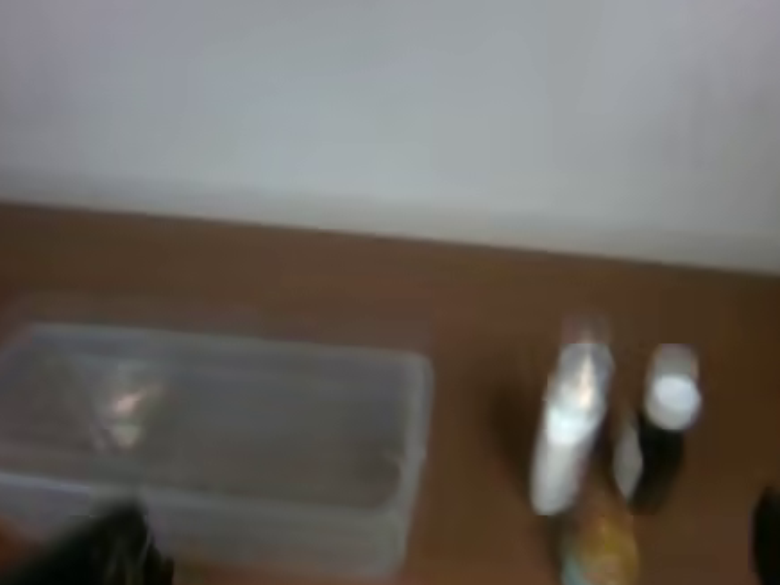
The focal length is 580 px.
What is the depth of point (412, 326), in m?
0.564
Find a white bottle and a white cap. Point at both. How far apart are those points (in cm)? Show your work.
White bottle: pixel (578, 383), depth ≈ 35.3 cm
White cap: pixel (673, 399), depth ≈ 36.8 cm
Gap across the image ≈ 6.5 cm
Depth gap = 36.8 − 35.3 = 1.5 cm
Straight-line distance = √(gap across the image² + depth gap²) = √(6.5² + 1.5²) = 6.7 cm
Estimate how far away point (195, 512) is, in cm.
36.7
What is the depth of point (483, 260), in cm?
64.0
